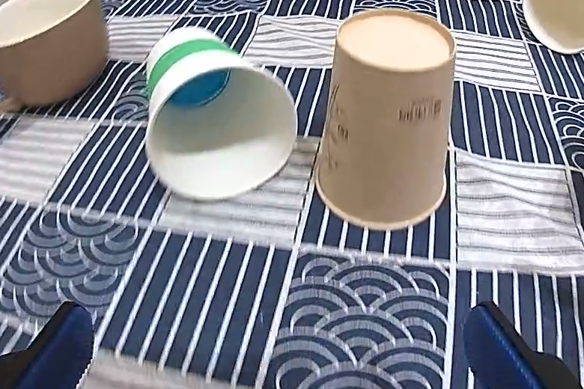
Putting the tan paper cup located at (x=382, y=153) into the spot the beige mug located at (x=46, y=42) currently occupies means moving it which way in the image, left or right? left
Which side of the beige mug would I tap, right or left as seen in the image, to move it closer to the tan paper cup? left
